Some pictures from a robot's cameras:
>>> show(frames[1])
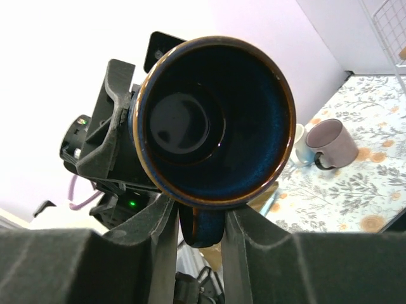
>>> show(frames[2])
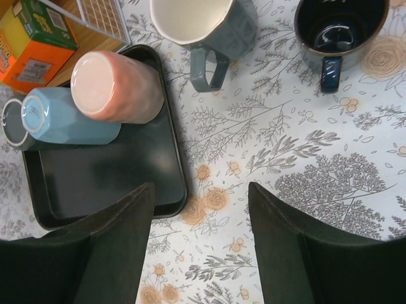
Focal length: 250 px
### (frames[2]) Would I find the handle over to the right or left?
Right.

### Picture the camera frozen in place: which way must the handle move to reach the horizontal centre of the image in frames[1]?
Left.

